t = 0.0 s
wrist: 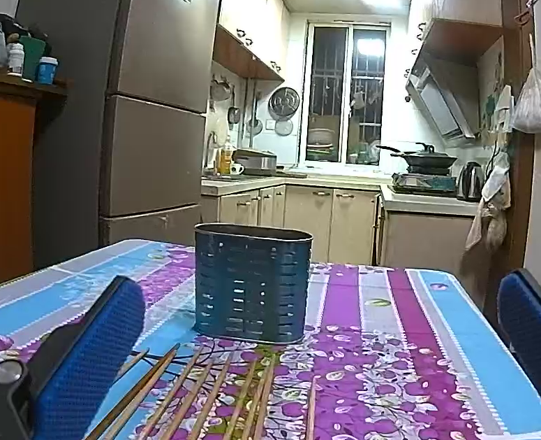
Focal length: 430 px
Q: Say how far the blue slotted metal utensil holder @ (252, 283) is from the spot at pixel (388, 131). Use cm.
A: about 346 cm
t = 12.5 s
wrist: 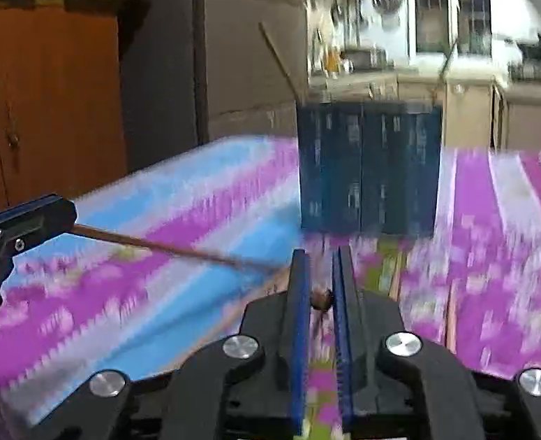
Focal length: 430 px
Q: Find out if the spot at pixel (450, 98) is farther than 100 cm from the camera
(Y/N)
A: Y
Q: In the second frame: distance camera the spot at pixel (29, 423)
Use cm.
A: about 21 cm
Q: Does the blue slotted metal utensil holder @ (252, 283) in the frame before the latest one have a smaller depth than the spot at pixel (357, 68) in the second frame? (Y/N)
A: Y
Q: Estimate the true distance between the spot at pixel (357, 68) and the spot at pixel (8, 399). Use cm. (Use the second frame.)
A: about 315 cm
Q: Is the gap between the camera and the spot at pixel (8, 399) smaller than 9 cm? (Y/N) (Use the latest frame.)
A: N
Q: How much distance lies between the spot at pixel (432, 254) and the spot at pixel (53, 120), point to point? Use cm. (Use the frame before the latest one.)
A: about 162 cm
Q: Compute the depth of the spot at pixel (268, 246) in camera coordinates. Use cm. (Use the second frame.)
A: about 43 cm
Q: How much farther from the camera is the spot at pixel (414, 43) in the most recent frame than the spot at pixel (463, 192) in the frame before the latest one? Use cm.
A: 129 cm
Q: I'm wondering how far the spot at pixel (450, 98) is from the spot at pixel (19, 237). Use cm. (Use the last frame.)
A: about 320 cm
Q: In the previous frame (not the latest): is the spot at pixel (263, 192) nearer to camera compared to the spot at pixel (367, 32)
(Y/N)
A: Y
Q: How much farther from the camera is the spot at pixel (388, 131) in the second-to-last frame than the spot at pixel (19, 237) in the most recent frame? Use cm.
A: 353 cm
